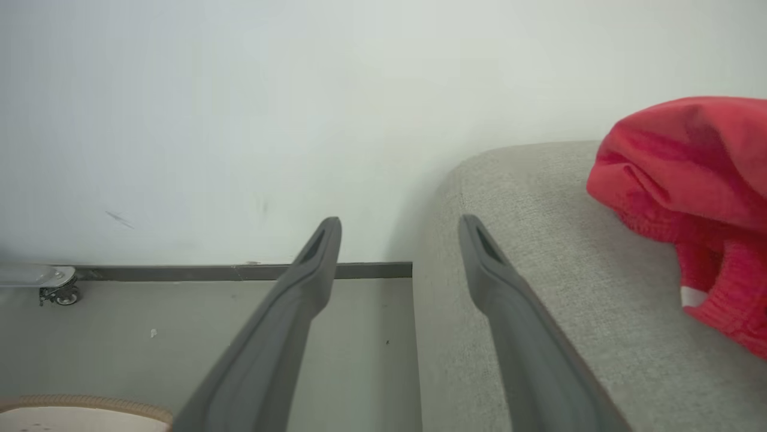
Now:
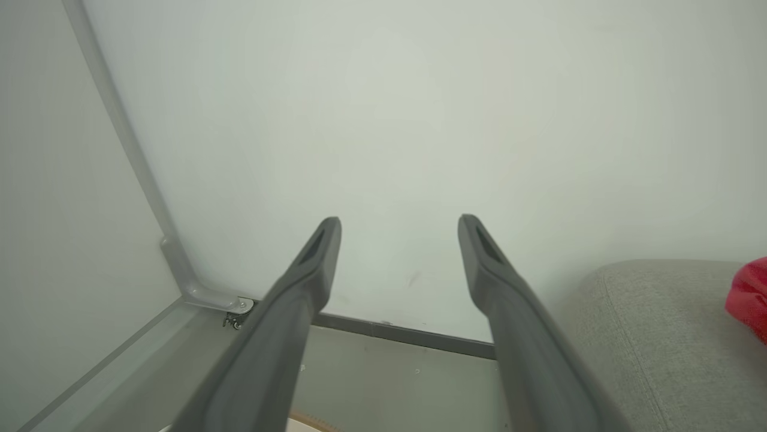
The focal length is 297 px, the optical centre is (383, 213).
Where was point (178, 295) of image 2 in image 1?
out of view
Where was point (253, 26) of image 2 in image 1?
out of view
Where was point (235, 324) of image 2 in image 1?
[58, 300]
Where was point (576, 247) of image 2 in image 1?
[438, 143]
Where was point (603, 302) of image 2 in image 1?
[456, 202]
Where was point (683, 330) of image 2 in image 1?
[537, 224]
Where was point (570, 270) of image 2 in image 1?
[436, 172]
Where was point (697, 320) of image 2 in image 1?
[555, 209]
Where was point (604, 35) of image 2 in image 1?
out of view
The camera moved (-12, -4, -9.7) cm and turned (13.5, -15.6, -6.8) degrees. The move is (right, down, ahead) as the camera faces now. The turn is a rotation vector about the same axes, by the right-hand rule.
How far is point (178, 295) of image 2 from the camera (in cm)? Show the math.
Same point in image 1: out of view, so can't triangulate
Depth by eye ≈ 75.6 cm
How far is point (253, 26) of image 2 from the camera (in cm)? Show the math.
Same point in image 1: out of view, so can't triangulate
Depth by eye ≈ 44.9 cm
